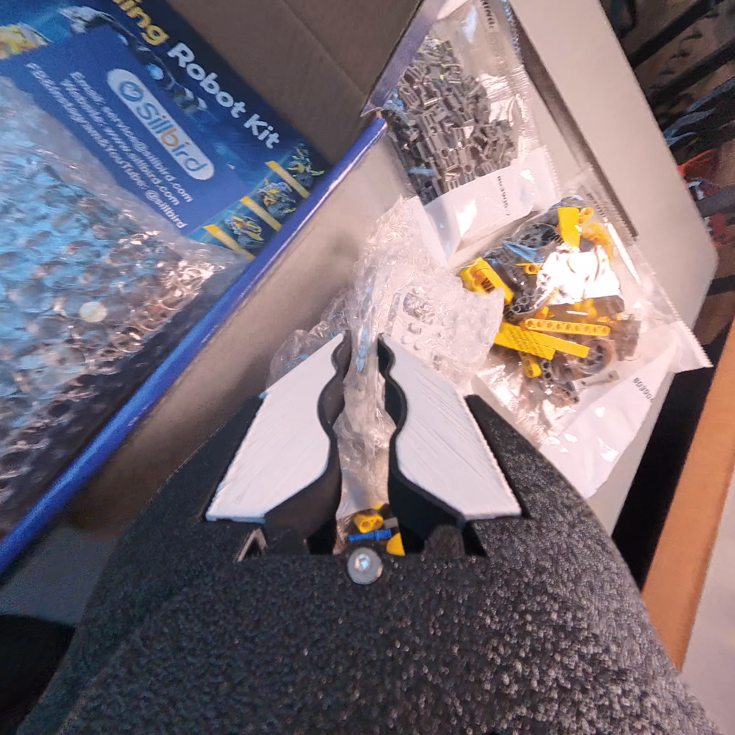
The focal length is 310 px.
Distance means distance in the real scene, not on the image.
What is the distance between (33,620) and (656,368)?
38.7 centimetres

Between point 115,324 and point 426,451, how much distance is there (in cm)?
11.1

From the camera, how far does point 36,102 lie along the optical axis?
12.3cm

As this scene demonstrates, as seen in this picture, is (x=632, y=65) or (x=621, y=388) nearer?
(x=621, y=388)

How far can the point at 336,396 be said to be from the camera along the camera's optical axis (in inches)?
4.02

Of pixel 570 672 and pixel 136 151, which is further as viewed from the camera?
pixel 136 151

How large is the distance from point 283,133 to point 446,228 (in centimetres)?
11.4

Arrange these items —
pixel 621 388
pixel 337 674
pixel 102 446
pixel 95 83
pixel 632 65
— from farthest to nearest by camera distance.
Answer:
pixel 632 65 > pixel 621 388 > pixel 95 83 > pixel 102 446 > pixel 337 674

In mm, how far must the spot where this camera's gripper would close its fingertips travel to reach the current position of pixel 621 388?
215

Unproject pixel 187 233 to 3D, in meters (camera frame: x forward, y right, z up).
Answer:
(0.146, -0.085, 0.063)

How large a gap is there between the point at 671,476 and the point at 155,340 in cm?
43.0

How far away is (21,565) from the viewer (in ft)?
0.406

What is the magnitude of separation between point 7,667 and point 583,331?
0.339 meters

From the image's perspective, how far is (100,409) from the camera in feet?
0.348

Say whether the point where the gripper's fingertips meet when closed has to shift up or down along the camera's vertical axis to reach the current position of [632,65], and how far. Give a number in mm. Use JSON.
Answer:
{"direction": "up", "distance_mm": 1280}

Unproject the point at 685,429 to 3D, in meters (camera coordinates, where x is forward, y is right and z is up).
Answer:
(0.318, 0.328, -0.064)

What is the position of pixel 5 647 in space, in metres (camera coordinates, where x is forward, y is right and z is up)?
(0.112, -0.131, -0.101)

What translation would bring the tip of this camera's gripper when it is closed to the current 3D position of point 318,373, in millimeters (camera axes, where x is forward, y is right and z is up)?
(-47, -17, -16)

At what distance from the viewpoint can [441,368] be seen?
16.0 centimetres

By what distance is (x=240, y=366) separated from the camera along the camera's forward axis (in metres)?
0.163

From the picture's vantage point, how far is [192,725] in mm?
37

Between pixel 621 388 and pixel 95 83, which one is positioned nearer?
pixel 95 83

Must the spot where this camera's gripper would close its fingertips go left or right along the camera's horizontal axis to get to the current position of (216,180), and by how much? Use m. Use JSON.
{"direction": "left", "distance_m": 0.075}

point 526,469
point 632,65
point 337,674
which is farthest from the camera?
point 632,65

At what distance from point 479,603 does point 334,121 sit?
20.0cm

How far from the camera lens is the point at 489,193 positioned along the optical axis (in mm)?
223

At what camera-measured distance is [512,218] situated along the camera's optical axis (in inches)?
9.38
